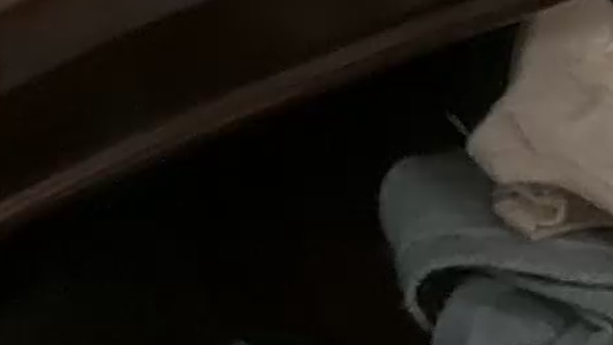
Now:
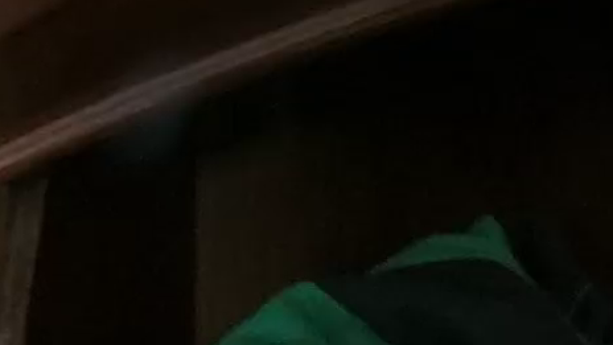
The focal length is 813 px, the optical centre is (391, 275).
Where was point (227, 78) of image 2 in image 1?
out of view
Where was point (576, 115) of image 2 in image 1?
[315, 238]
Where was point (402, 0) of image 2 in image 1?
[133, 154]
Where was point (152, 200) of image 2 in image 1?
out of view
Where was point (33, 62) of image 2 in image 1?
out of view
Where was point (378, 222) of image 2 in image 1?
out of view
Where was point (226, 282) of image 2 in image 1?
out of view
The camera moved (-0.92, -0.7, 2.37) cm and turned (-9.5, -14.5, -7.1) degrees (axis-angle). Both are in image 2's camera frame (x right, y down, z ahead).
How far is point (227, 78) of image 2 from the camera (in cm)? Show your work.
In image 1: out of view, so can't triangulate
Depth by eye ≈ 14.9 cm
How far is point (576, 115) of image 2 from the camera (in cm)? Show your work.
In image 1: (315, 238)
Lens distortion: too large to triangulate
Depth by eye ≈ 24.0 cm
